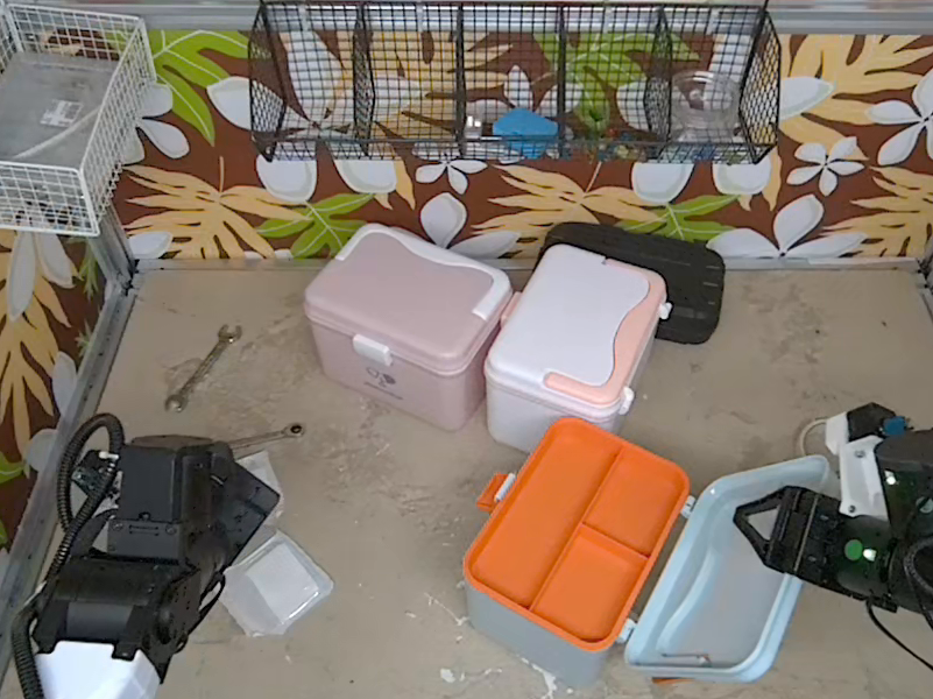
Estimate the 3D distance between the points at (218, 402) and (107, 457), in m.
0.508
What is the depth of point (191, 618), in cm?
57.1
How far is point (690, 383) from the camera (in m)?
1.100
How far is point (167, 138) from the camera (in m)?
1.098
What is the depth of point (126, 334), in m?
1.158
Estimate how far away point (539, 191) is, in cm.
117.4
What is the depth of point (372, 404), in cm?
107.8
